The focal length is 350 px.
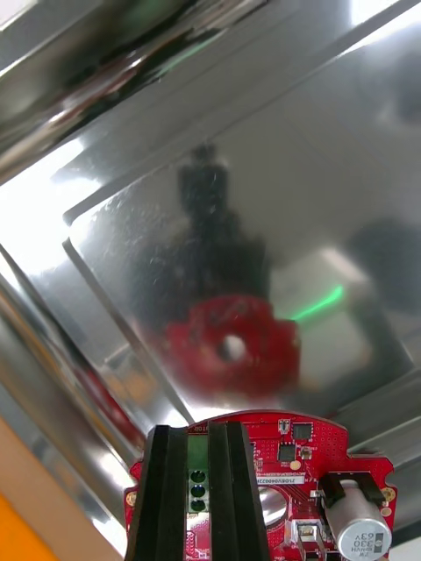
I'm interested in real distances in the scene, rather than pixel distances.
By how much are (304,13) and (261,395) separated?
0.540ft

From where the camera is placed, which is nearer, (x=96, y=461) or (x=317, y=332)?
(x=317, y=332)

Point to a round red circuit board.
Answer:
(293, 465)

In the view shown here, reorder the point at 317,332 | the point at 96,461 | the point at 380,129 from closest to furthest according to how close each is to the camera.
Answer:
the point at 380,129 → the point at 317,332 → the point at 96,461

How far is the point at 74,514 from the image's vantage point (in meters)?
0.192

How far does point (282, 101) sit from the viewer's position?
13.6cm

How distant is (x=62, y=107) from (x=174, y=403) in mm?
142

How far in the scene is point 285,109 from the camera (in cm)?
13.7

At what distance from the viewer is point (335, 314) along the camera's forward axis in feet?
0.523

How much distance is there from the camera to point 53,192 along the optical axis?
0.145m

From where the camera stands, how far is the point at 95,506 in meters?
0.190

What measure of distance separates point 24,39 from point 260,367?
0.169 m

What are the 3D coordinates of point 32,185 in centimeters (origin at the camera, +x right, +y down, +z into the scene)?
(-7.2, -3.7, 14.5)

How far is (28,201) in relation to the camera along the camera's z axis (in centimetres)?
14.6

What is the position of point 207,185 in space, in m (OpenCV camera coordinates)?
(0.002, -0.036, 0.145)

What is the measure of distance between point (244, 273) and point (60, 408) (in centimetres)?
11.6

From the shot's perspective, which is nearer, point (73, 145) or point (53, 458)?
point (73, 145)

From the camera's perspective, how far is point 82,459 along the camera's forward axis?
0.182 m
